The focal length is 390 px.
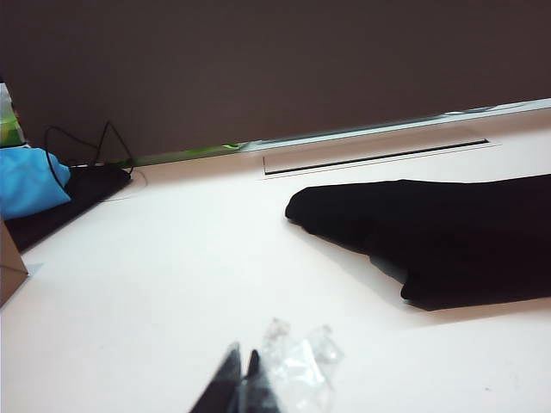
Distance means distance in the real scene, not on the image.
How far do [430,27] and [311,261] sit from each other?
1.610ft

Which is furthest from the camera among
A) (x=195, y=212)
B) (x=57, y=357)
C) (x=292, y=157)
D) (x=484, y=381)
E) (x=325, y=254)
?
(x=292, y=157)

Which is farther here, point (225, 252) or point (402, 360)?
point (225, 252)

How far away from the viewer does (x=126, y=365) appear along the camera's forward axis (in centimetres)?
31.6

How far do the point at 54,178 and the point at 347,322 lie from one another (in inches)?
18.60

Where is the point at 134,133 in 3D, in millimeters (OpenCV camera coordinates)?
(-270, -135, 715)

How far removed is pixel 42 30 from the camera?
0.612 metres

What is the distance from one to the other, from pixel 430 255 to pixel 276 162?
40.1cm

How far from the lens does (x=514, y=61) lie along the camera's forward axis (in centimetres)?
70.8

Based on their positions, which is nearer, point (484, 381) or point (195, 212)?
point (484, 381)

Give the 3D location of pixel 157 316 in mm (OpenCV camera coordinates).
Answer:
(-116, 101, 365)

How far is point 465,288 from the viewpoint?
325mm

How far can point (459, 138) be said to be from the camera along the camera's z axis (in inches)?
26.79

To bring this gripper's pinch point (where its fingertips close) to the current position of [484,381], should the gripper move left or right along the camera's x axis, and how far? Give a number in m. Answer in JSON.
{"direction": "right", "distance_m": 0.146}

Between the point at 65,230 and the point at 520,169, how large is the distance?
63.8 centimetres

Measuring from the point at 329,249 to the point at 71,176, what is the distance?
1.598 ft

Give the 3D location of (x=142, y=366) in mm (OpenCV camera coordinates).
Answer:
(-112, 127, 314)

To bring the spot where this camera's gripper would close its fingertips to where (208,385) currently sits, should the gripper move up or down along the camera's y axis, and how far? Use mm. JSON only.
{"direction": "down", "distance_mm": 94}

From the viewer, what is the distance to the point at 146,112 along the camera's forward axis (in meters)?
0.696

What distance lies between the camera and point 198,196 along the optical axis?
0.595 metres

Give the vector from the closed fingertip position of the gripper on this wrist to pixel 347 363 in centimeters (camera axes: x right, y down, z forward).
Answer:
(5.8, 7.9, 19.8)

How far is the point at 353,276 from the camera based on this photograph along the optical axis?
1.254ft

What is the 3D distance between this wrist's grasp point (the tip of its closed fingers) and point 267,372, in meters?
0.217

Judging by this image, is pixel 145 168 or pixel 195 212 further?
pixel 145 168

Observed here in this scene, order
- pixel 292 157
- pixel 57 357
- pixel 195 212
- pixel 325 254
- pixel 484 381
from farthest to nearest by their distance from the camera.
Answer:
pixel 292 157, pixel 195 212, pixel 325 254, pixel 57 357, pixel 484 381

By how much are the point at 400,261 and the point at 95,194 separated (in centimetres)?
48.9

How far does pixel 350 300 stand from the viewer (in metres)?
0.353
